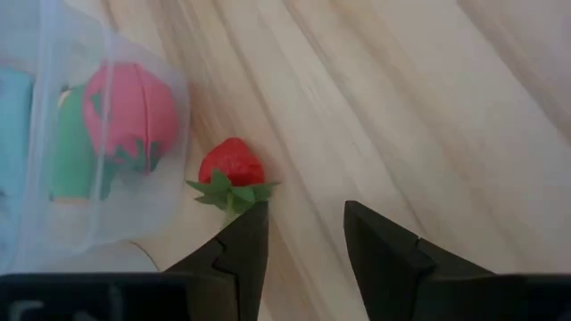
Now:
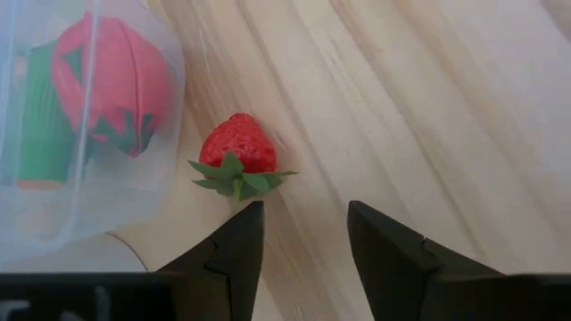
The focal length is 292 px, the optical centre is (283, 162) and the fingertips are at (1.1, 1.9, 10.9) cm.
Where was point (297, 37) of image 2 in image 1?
[282, 71]
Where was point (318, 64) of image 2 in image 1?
[299, 94]
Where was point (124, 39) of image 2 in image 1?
[137, 80]
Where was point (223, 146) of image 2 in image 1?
[218, 166]
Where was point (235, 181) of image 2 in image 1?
[228, 194]
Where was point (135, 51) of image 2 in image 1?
[146, 89]
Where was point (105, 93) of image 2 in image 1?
[121, 125]
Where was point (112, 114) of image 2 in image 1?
[127, 141]
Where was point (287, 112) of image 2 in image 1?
[273, 134]
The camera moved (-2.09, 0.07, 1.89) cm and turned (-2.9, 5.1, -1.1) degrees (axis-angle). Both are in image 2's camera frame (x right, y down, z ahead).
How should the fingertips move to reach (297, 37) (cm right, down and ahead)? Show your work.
Same point in image 1: (282, 71)
Lens distortion: small
With the camera's turn undone = (282, 71) rotated by (2.9, -5.1, 1.1) degrees = (258, 54)
Disparity in x = 258 - 297 = -39 px
Pixels from centre = 258 - 283 = -25 px
Depth = (focal length * move right - pixels from centre * move ahead) / disparity = (292 * (-2.09) - (-25) * 1.89) / (-39) = (-610.28 - (-47.25)) / (-39) = -563.03 / (-39) = 14.4 cm
Right of the camera = (x - centre x) * depth / focal length = (297 - 283) * 14.4 / 292 = 0.7 cm
Down from the camera = (y - centre y) * depth / focal length = (37 - 162) * 14.4 / 292 = -6.2 cm
Offset = (right, down, depth) - fingertips = (0.7, -6.2, 14.4) - (1.1, 1.9, 10.9) = (-0.4, -8.1, 3.5) cm
Would closing now pinch that exact spot? no
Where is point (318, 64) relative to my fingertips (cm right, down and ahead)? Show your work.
Same point in image 1: (299, 94)
Lens distortion: small
With the camera's turn undone = (299, 94) rotated by (2.9, -5.1, 1.1) degrees = (274, 78)
Disparity in x = 274 - 318 = -44 px
Pixels from centre = 274 - 283 = -9 px
Depth = (focal length * move right - pixels from centre * move ahead) / disparity = (292 * (-2.09) - (-9) * 1.89) / (-44) = (-610.28 - (-17.01)) / (-44) = -593.27 / (-44) = 13.5 cm
Right of the camera = (x - centre x) * depth / focal length = (318 - 283) * 13.5 / 292 = 1.6 cm
Down from the camera = (y - centre y) * depth / focal length = (64 - 162) * 13.5 / 292 = -4.5 cm
Offset = (right, down, depth) - fingertips = (1.6, -4.5, 13.5) - (1.1, 1.9, 10.9) = (0.5, -6.4, 2.6) cm
Would closing now pinch that exact spot? no
